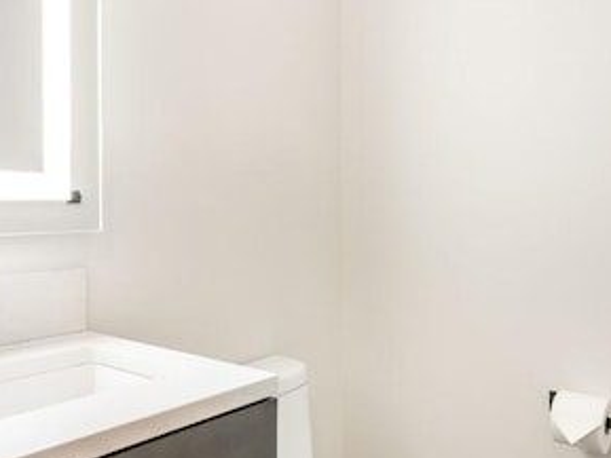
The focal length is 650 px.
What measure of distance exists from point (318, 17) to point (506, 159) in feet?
2.51

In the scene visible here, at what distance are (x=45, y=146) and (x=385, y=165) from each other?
3.31 ft

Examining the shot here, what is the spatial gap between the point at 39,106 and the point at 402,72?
3.47 feet

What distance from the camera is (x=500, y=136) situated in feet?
5.85

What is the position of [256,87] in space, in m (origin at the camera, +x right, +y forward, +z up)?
(-0.13, 1.86, 0.41)

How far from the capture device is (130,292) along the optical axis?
1569 millimetres

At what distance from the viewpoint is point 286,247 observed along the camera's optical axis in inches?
77.1

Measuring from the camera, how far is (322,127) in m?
2.09

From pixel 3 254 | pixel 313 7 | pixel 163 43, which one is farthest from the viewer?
pixel 313 7

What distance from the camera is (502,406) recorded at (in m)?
1.82

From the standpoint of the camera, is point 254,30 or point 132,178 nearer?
point 132,178

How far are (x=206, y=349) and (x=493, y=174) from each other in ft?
3.02

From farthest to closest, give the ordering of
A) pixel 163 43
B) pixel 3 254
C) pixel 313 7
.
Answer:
pixel 313 7
pixel 163 43
pixel 3 254

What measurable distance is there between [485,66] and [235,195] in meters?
0.79

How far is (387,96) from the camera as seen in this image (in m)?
2.03

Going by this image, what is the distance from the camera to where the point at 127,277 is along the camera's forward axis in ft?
5.13

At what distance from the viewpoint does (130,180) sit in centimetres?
156

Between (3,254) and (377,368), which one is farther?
(377,368)

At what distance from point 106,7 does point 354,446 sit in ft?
5.02

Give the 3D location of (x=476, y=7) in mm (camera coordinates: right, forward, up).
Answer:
(494, 1812, 638)

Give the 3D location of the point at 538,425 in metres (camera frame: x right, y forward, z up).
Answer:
(0.64, 1.74, -0.53)

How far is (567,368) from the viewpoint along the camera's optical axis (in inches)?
66.2

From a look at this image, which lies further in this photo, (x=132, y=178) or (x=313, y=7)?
(x=313, y=7)
